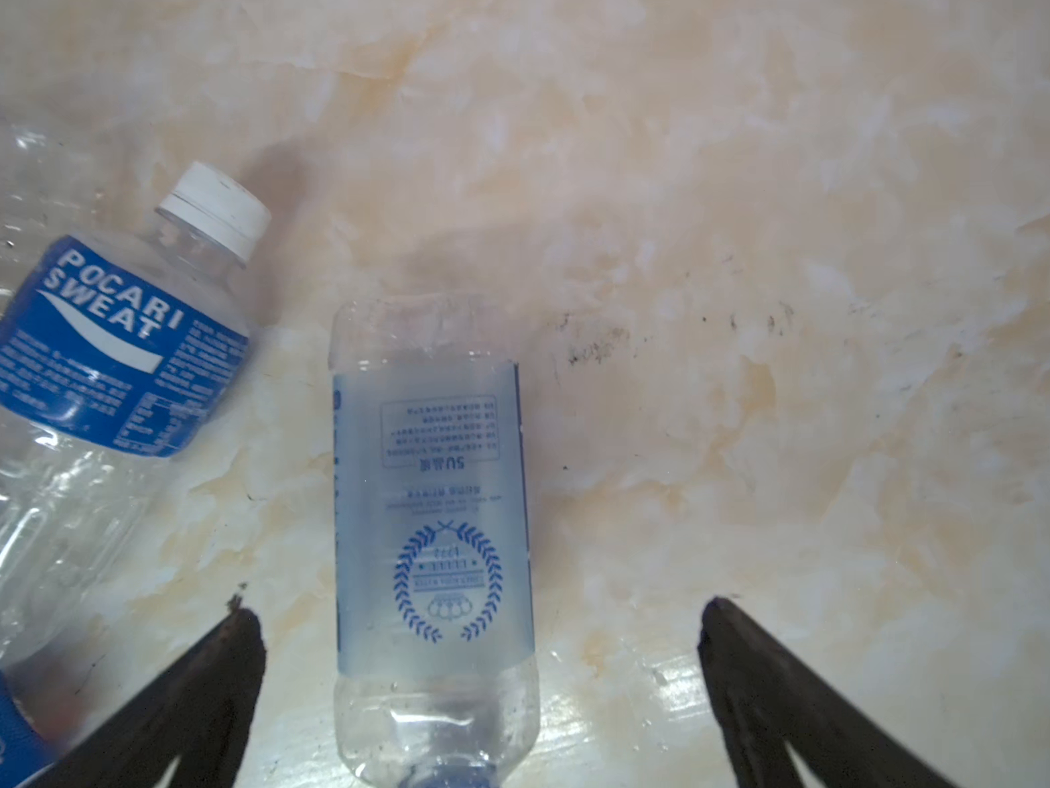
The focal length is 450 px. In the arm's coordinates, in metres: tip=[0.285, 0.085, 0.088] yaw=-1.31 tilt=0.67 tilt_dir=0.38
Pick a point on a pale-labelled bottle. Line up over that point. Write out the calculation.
Pale-labelled bottle: at (433, 518)
Going straight down, the gripper lands at: (482, 596)
Gap right in the image ~ -0.013 m
Gap up in the image ~ 0.019 m
Image right, in the arm's axes = (cos(yaw), sin(yaw)) = (cos(-1.31), sin(-1.31)) = (0.258, -0.966)
Image up, in the arm's axes = (-sin(yaw), cos(yaw)) = (0.966, 0.258)
Move = gap right * image right + gap up * image up = -0.013 * (0.258, -0.966) + 0.019 * (0.966, 0.258) = (0.015, 0.017) m
Goal = tip + move = (0.285, 0.085) + (0.015, 0.017) = (0.300, 0.102) m
Length of the move = sqrt(0.015**2 + 0.017**2) = 0.023 m
Lined up before the move (within 0.02 m)? 0.023 >= 0.02, so no
